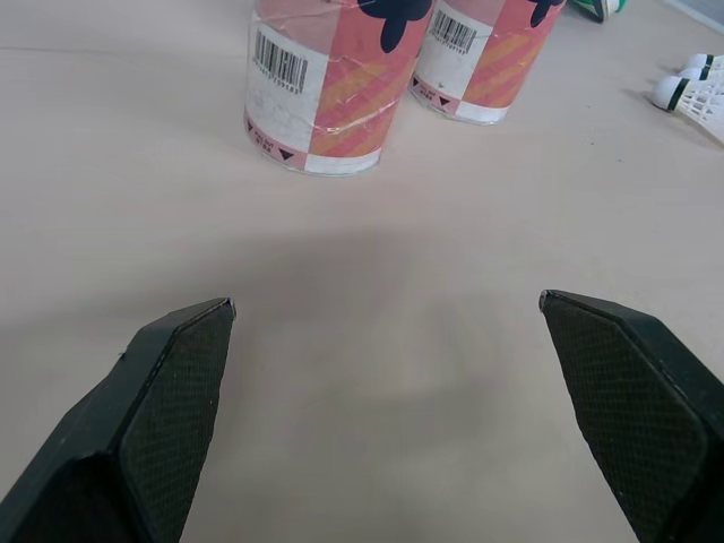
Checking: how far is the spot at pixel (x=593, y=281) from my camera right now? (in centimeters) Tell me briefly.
The spot at pixel (x=593, y=281) sits about 19.0cm away.
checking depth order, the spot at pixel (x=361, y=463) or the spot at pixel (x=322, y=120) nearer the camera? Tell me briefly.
The spot at pixel (x=361, y=463).
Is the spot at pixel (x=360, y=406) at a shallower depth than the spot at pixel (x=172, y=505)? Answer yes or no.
no
